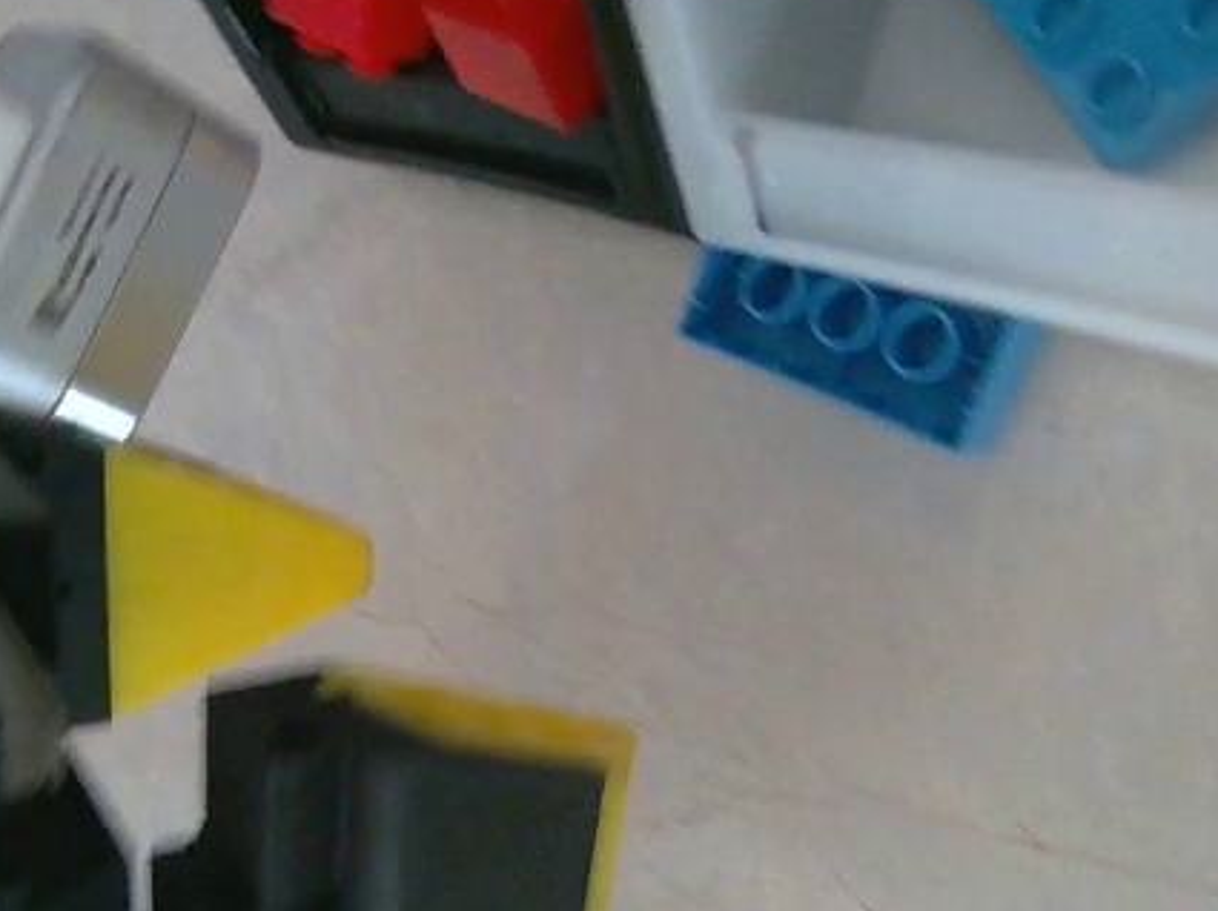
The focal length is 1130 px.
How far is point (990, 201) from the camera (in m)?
0.172
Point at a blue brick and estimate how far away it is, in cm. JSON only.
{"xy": [935, 368], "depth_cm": 20.0}
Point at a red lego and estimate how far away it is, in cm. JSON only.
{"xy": [502, 4], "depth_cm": 19.2}
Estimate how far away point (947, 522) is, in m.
0.223
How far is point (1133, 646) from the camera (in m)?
0.206
